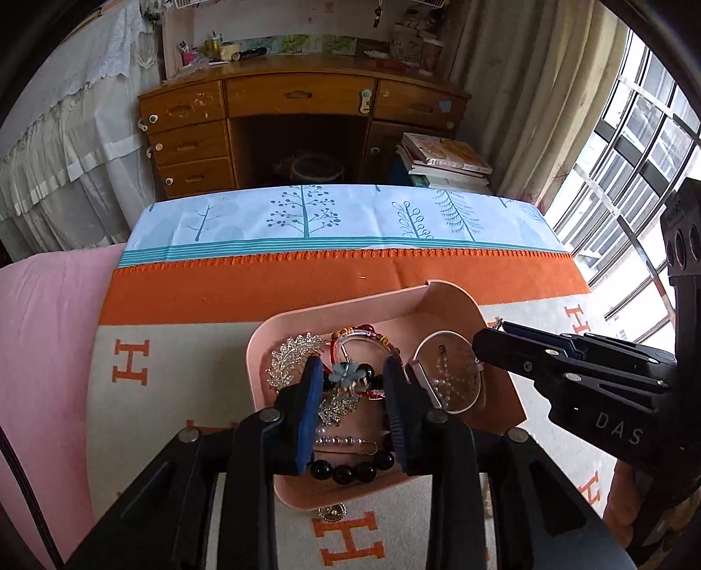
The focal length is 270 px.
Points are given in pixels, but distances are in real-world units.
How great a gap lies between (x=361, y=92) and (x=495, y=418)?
909 millimetres

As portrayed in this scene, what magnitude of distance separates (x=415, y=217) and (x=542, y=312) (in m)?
0.199

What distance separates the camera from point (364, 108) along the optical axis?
733 mm

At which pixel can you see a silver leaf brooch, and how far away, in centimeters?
(291, 358), 19.1 centimeters

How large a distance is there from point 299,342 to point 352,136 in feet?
3.384

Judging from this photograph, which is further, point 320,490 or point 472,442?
point 320,490

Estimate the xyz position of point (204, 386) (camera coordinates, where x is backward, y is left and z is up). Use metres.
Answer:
(-0.185, 0.115, -0.071)

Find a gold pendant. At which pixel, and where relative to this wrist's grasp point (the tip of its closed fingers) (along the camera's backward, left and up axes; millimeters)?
[331,512], offset (-14, 12, -116)

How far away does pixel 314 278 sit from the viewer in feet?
0.826

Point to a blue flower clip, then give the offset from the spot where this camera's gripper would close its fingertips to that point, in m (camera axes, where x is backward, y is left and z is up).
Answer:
(348, 373), offset (-0.049, 0.000, -0.017)

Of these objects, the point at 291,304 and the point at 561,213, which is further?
the point at 561,213

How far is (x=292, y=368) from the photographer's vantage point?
187 mm

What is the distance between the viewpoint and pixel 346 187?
1.114 ft

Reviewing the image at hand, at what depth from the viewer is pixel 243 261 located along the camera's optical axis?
0.830 ft

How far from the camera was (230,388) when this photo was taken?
0.188 meters

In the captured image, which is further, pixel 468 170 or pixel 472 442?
pixel 468 170

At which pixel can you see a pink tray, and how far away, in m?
(280, 333), 0.191 m

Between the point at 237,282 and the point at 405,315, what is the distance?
158 millimetres

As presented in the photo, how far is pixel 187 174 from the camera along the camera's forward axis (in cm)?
84.0

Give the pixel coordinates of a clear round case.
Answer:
(455, 376)

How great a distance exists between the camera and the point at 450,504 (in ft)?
0.143

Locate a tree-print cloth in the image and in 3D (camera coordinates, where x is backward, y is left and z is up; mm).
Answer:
(342,215), at (-306, 7, 96)

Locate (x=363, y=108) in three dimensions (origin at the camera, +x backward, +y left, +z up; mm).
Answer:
(-731, -50, 625)
